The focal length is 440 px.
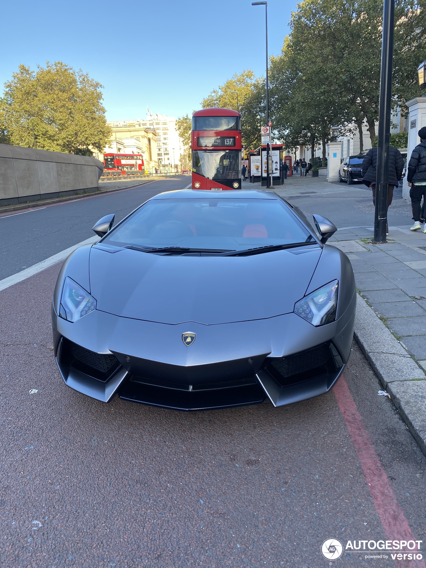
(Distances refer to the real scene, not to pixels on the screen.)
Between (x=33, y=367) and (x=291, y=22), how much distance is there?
33.6 meters

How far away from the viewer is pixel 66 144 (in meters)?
35.9

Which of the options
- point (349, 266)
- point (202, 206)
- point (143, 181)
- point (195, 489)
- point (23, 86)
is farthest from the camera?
point (143, 181)

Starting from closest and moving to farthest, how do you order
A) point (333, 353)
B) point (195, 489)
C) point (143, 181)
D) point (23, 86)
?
point (195, 489) < point (333, 353) < point (23, 86) < point (143, 181)

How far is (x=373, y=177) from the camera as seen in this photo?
759 cm

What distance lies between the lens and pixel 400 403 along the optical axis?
2562 mm

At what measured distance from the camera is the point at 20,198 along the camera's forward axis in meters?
18.9

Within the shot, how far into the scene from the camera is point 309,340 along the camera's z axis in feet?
7.36

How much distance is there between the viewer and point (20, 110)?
116 ft

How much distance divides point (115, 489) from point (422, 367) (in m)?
2.12

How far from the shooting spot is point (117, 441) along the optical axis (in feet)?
7.69

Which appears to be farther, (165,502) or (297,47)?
(297,47)

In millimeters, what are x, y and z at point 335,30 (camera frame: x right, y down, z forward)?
(7625, -15770, 27125)

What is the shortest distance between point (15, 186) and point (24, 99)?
21596 mm

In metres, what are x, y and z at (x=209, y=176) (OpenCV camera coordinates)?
(-0.16, -4.83, 19.66)

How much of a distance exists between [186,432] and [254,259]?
116 centimetres

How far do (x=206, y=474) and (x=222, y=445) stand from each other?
24cm

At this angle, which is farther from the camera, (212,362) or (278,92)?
(278,92)

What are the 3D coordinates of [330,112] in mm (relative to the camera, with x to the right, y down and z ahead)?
(7851, -11487, 29250)

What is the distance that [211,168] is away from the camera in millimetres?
19516

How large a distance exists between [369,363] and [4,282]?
467 cm

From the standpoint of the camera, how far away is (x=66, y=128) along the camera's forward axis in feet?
116
